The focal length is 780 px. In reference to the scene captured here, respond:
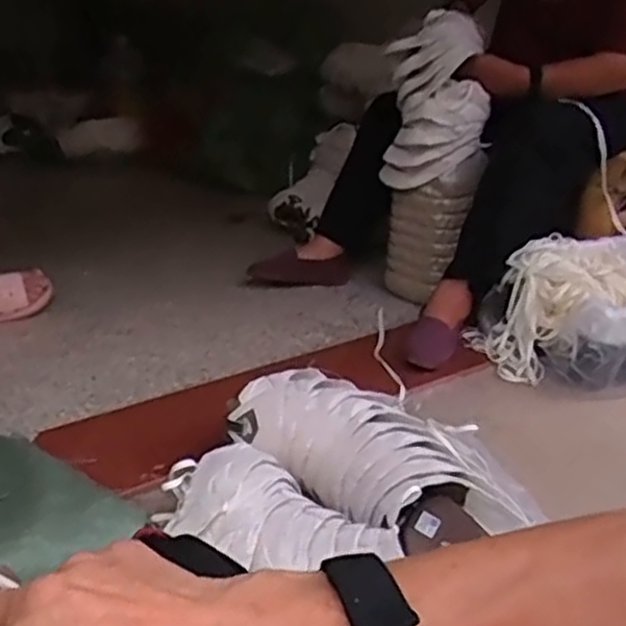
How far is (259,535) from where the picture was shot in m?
0.87

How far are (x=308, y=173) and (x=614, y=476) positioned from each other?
113.9 centimetres

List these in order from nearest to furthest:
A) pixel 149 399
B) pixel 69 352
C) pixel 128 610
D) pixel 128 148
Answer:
pixel 128 610
pixel 149 399
pixel 69 352
pixel 128 148

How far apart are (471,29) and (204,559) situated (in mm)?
1314

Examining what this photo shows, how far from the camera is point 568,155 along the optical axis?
1.46 m

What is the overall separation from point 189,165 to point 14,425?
140.8 centimetres

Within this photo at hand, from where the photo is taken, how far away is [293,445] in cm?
102.6

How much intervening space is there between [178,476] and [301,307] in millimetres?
721

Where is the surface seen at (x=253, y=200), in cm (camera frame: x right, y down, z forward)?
(-17.3, -32.7, 228.2)

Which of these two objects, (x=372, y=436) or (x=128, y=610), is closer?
(x=128, y=610)

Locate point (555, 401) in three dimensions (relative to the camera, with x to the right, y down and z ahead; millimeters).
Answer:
(421, 154, 1346)

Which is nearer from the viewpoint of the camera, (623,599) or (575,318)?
(623,599)

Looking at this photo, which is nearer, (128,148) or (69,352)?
(69,352)

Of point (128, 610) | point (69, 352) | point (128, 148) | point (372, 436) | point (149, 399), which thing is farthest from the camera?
point (128, 148)

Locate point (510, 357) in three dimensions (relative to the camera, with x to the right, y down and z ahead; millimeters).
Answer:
(365, 83, 1432)

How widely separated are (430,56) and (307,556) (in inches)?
37.30

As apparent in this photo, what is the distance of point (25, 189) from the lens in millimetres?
2414

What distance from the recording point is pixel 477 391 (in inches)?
52.42

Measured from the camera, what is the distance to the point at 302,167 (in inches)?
83.21

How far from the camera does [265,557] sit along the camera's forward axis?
2.799 feet

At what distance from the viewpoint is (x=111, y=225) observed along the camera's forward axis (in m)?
2.27

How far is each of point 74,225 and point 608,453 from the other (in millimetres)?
1620

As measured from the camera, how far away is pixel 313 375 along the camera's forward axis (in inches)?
43.91
